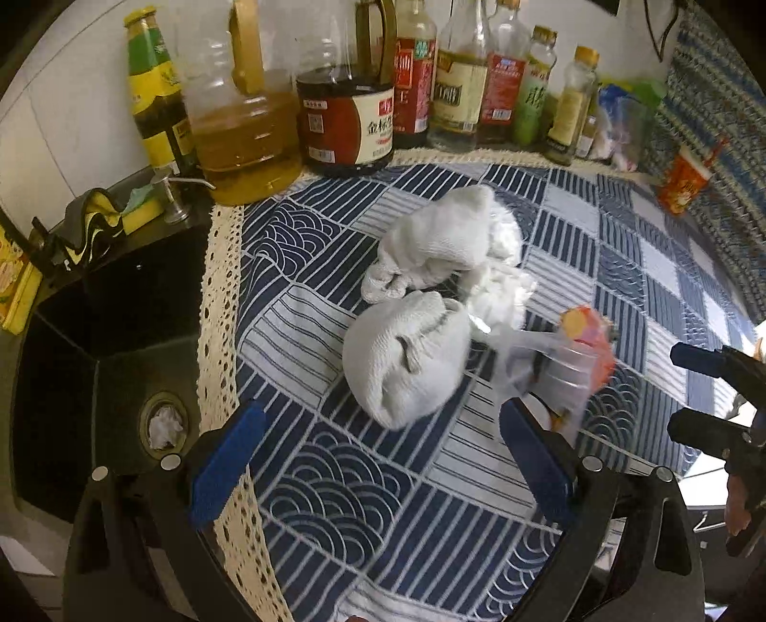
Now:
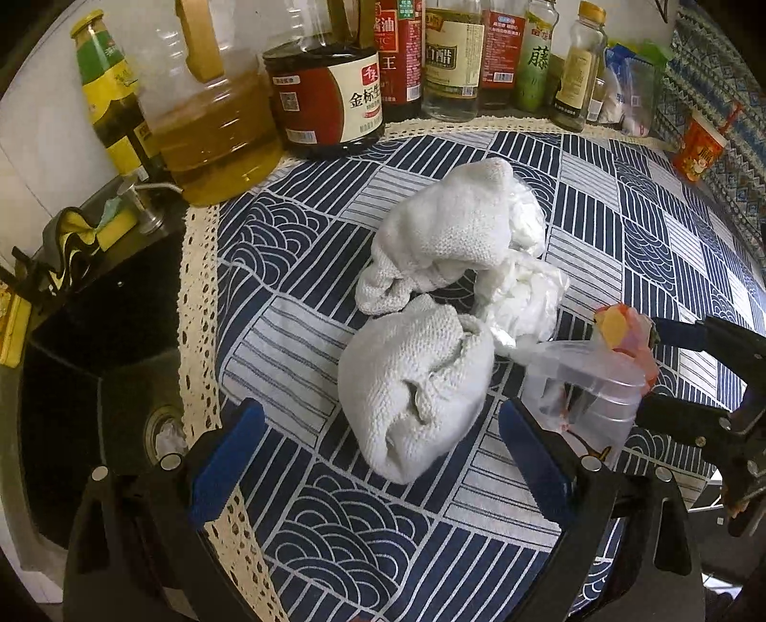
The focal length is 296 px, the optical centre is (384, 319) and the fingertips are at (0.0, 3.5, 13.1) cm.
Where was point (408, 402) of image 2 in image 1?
[401, 356]
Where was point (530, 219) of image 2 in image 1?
[508, 236]
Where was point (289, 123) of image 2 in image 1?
[312, 142]
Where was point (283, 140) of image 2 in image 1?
[304, 157]
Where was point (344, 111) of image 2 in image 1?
[361, 137]
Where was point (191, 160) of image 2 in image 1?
[224, 163]
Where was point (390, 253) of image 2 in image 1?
[392, 253]
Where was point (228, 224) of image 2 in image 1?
[252, 222]
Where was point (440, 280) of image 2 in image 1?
[430, 279]
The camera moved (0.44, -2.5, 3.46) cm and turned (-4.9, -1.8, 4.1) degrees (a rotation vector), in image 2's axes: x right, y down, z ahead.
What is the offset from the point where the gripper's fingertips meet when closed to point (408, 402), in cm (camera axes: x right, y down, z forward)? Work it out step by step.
In image 1: (401, 356)
Lens distortion: small
Without the rotation = (401, 356) rotated by (4.9, 1.8, -4.1) degrees = (412, 329)
Parallax in y = 329 − 402 = -73 px
Pixels from centre = 329 − 319 = 10 px
Depth = (focal length × move down − pixels from centre × move ahead) ÷ parallax = (296 × (-2.5) − 10 × 3.46) ÷ (-73) = (-740 − 34.6) ÷ (-73) = -774.6 ÷ (-73) = 10.6 cm
Right of the camera = (x − centre x) × depth ÷ focal length = (408 − 384) × 10.6 ÷ 296 = 0.9 cm
Down from the camera = (y − centre y) × depth ÷ focal length = (402 − 319) × 10.6 ÷ 296 = 3.0 cm
Offset = (right, down, depth) − fingertips = (0.9, 3.0, 10.6) − (0.0, 3.5, 13.1) = (0.9, -0.5, -2.5) cm
Between the fingers? maybe
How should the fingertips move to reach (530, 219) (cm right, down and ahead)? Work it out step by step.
In image 1: (508, 236)
Lens distortion: large, but it mostly cancels out here
Without the rotation = (508, 236) rotated by (4.9, 1.8, -4.1) degrees = (516, 197)
Parallax in y = 197 − 219 = -22 px
Pixels from centre = 197 − 319 = -122 px
Depth = (focal length × move down − pixels from centre × move ahead) ÷ parallax = (296 × (-2.5) − (-122) × 3.46) ÷ (-22) = (-740 − (-422.12)) ÷ (-22) = -317.88 ÷ (-22) = 14.4 cm
Right of the camera ≈ 8.1 cm
Down from the camera ≈ -5.6 cm
Offset = (right, down, depth) − fingertips = (8.1, -5.6, 14.4) − (0.0, 3.5, 13.1) = (8.1, -9.1, 1.3) cm
Between the fingers? no
